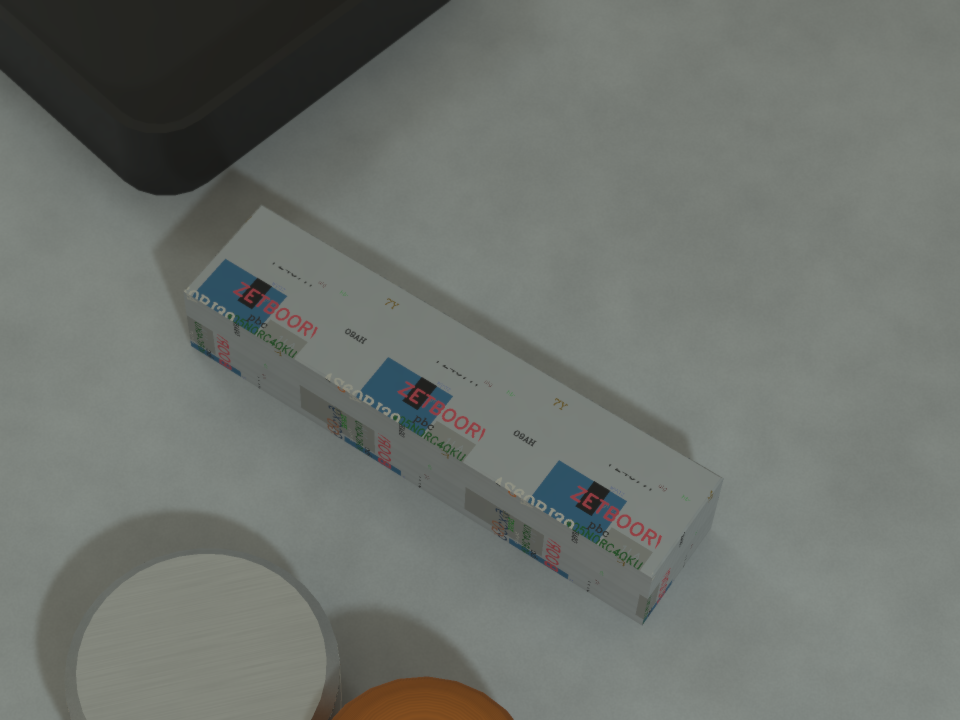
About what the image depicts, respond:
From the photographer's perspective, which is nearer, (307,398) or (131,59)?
(307,398)

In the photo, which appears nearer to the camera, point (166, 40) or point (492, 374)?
point (492, 374)

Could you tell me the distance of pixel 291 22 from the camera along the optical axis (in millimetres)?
888

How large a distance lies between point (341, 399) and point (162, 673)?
0.115 metres

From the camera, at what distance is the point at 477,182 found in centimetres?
85.5

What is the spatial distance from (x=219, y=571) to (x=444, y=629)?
0.080m

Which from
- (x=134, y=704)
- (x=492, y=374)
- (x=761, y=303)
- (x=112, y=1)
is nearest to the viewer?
(x=134, y=704)

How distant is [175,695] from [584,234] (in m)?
0.240

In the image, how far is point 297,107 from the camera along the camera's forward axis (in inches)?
34.03

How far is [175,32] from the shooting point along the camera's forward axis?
0.883 m

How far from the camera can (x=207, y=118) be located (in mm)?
822

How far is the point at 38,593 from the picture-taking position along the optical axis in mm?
763

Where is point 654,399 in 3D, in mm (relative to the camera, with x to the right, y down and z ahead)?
(61, 14, 809)

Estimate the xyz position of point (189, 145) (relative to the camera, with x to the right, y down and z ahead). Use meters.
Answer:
(-0.104, -0.077, 0.826)

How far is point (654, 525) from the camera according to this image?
29.19 inches

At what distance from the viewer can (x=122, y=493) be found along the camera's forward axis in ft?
2.571

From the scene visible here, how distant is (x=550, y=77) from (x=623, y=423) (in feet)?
0.582
